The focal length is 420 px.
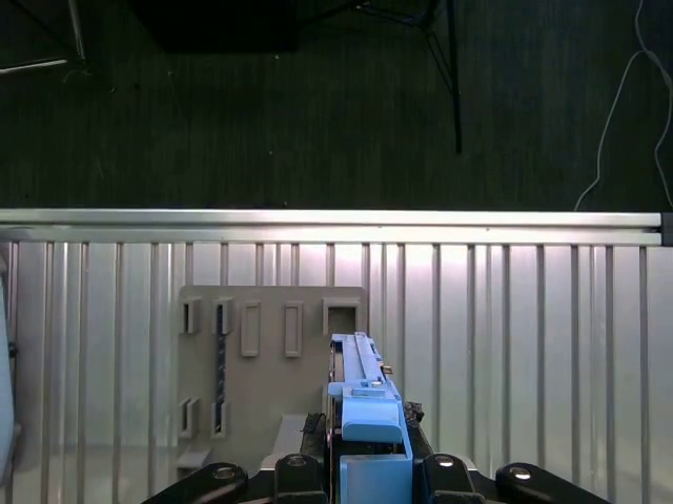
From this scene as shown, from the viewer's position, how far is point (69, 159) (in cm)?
128.2

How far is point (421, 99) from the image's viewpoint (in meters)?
1.293

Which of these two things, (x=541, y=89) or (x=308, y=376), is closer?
(x=308, y=376)

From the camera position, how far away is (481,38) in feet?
4.291

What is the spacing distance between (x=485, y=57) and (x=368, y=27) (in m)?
0.381

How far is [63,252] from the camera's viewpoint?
46.2 centimetres

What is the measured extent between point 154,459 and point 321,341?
0.753 ft

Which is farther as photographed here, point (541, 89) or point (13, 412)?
point (541, 89)

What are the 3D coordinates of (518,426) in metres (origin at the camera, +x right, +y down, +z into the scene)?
(0.205, 0.191, 0.463)

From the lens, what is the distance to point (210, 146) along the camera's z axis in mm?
1286

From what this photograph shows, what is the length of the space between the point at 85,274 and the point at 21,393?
14.9cm

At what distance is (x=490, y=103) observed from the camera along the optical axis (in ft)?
4.262

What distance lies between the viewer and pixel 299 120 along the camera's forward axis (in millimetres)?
1289

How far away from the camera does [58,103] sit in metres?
1.288

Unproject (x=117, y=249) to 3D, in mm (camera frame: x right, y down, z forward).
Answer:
(-247, -8, 466)

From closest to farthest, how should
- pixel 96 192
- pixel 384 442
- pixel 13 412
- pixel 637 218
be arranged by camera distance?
pixel 384 442, pixel 13 412, pixel 637 218, pixel 96 192

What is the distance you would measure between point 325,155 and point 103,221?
893 millimetres

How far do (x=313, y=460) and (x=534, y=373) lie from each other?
0.432m

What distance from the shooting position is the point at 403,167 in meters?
1.285

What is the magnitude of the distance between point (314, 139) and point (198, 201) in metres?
0.408

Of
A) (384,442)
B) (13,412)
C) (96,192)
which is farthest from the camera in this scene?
(96,192)

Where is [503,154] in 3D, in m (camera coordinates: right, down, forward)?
(0.519, -0.319, 1.293)

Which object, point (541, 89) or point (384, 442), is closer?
point (384, 442)
